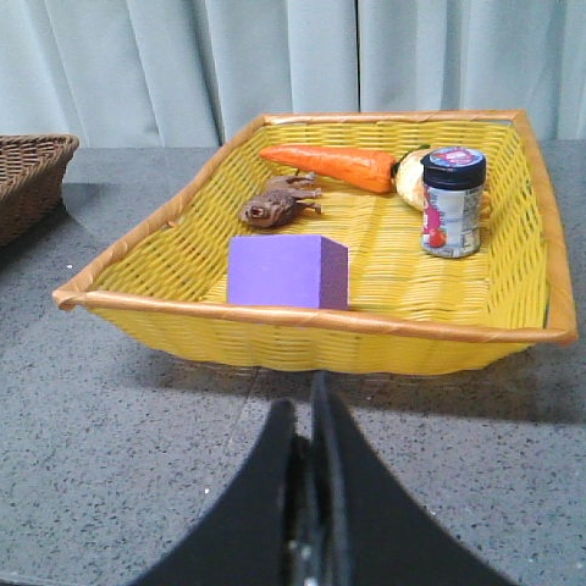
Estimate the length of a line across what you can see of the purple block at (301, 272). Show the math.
True span: about 7.9 cm
Edges: (227, 272), (348, 272)
Span in pixels = 348 - 227 = 121 px
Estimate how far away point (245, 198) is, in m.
0.580
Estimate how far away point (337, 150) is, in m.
0.606
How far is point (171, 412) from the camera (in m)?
0.372
